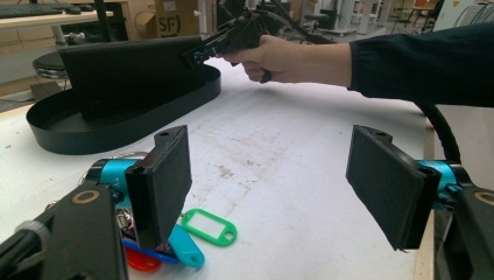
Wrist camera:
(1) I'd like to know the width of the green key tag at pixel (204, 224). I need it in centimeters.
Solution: 2.0 cm
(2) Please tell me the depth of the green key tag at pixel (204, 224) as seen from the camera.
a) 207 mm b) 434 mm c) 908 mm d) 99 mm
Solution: a) 207 mm
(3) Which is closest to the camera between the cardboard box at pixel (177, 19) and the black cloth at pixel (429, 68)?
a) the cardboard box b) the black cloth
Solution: b) the black cloth
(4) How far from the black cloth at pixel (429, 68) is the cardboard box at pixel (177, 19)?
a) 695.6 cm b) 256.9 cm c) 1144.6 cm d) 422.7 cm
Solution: b) 256.9 cm
